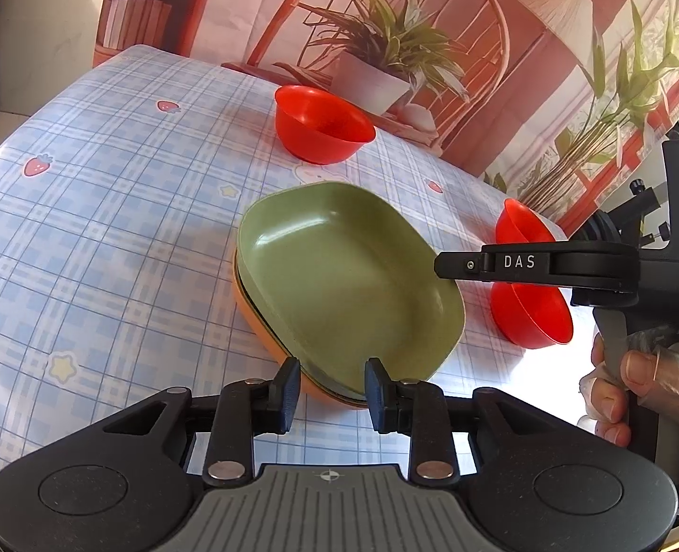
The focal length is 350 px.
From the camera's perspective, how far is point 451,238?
0.407 meters

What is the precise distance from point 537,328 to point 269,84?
468 millimetres

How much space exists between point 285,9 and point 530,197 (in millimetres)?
692

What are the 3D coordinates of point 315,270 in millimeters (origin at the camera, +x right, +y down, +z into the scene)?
(-14, -4, 215)

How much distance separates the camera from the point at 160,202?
0.242 m

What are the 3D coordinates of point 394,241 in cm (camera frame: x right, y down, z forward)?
(3.9, -2.4, 24.7)

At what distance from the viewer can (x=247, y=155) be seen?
12.81 inches

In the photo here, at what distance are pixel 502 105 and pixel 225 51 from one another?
535 millimetres

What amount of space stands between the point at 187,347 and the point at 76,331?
69 mm

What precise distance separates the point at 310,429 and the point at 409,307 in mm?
100

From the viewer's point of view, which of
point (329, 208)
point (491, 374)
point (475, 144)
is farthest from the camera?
point (475, 144)

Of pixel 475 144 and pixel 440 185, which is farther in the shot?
pixel 475 144

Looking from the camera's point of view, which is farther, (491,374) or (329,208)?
(491,374)

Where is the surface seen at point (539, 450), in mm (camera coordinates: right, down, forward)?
(42, 37, 59)

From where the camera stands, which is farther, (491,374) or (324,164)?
(324,164)

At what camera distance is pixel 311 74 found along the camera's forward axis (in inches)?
21.85

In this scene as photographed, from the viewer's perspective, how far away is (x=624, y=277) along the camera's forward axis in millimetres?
108

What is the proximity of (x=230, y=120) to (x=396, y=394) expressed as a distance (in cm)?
35.0

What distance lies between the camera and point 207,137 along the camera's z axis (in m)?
0.315

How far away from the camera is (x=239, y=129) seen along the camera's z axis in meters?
0.347

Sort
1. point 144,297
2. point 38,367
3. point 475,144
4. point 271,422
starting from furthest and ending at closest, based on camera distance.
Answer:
point 475,144 → point 144,297 → point 38,367 → point 271,422

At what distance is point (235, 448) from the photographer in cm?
6.6

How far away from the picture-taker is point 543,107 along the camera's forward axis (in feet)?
1.930
